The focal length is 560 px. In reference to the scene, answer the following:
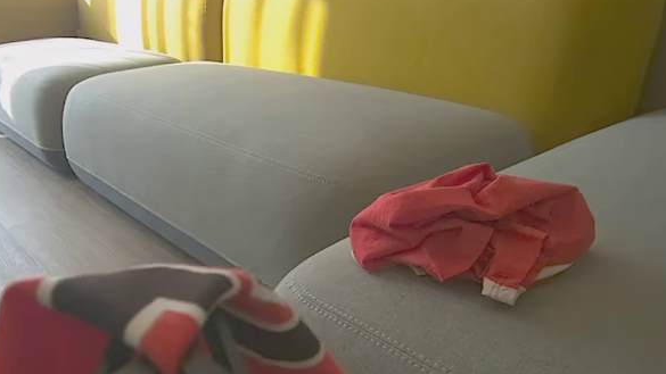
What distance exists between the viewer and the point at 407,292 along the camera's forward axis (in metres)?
0.558

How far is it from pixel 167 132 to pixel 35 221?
60.4 centimetres

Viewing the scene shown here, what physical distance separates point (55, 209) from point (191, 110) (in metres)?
0.674

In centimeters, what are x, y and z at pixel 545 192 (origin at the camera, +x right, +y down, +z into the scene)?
(18.1, 0.6, 55.1)

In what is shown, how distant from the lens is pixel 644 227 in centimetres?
67.7

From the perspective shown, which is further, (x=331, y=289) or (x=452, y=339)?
(x=331, y=289)

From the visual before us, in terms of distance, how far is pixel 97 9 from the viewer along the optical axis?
8.481 ft

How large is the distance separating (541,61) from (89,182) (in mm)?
1181

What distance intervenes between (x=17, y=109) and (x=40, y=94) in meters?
0.237

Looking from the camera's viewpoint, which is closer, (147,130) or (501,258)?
(501,258)

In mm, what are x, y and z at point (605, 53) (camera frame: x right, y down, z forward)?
(519, -260, 1270)

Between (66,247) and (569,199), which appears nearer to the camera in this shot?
(569,199)

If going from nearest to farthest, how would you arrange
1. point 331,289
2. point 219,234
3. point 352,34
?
point 331,289, point 219,234, point 352,34

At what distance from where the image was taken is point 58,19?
2681mm

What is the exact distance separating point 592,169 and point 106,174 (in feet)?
3.620

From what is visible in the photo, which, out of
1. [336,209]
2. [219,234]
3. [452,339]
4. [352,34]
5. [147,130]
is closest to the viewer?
[452,339]

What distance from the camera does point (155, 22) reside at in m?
2.222

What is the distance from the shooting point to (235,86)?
137.5 cm

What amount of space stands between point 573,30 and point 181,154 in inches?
31.29

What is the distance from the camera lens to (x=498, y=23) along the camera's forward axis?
127.4cm

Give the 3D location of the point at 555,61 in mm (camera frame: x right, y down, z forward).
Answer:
(414, -240, 1228)

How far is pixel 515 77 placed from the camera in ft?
4.136

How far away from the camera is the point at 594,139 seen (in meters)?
1.048
